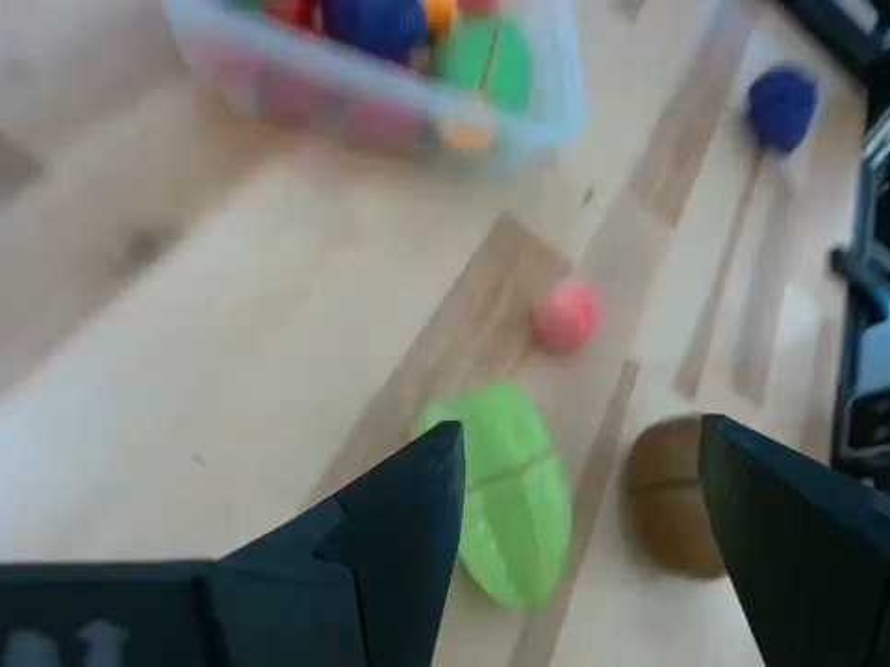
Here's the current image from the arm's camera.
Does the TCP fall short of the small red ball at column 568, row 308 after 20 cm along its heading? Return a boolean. False
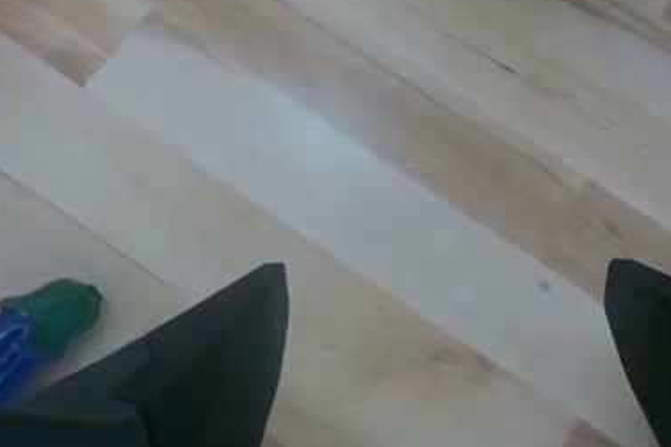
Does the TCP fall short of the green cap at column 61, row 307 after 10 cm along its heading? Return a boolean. False
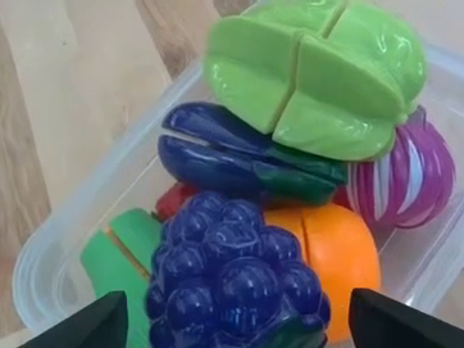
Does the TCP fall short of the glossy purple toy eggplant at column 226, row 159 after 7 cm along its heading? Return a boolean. False
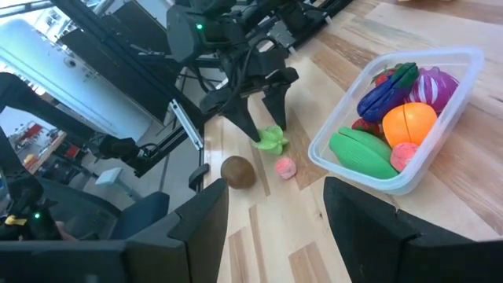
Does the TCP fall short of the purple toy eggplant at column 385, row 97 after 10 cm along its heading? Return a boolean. True
